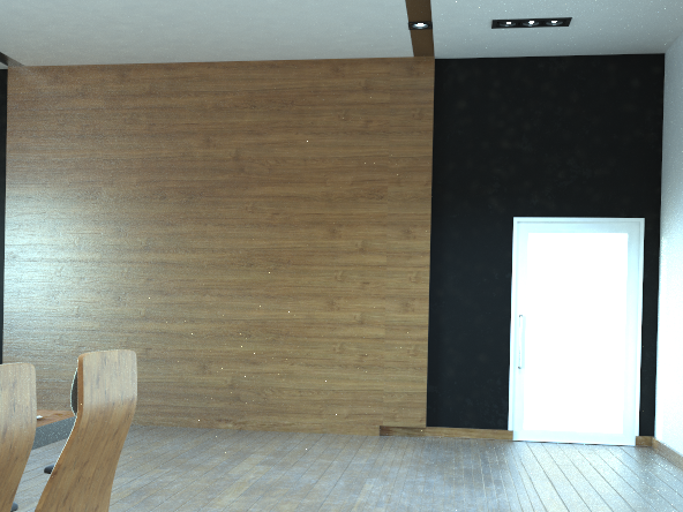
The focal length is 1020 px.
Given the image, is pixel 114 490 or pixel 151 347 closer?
pixel 114 490

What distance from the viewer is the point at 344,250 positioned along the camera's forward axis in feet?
33.3

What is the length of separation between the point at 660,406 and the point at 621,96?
2944 mm

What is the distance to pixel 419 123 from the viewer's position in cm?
1015

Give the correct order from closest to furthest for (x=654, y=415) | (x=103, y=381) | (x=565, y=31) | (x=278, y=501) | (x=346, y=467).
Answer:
(x=103, y=381) → (x=278, y=501) → (x=346, y=467) → (x=565, y=31) → (x=654, y=415)

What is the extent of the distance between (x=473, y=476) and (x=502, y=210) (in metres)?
3.20

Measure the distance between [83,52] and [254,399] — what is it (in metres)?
3.83

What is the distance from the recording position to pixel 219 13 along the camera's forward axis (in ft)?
28.5

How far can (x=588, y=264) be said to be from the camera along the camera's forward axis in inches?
395

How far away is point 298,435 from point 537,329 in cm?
253

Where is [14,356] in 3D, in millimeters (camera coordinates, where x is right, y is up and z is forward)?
(-3438, -1057, 10478)

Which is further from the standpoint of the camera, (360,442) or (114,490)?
(360,442)

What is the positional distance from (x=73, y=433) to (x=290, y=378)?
7.13 m

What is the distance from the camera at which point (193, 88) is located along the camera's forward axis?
10.4 metres

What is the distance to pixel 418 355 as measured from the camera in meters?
10.0

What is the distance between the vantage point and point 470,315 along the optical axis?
10101mm

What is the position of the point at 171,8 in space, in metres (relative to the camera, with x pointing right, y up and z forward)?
(-1.42, 2.05, 8.53)

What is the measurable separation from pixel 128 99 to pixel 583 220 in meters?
4.68

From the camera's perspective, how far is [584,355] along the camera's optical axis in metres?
9.99

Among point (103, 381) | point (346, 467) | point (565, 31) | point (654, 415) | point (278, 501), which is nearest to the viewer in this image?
point (103, 381)

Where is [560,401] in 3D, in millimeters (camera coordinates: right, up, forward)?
(2098, -1412, 9997)

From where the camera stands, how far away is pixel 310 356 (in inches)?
400

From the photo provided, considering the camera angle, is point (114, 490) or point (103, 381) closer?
point (103, 381)
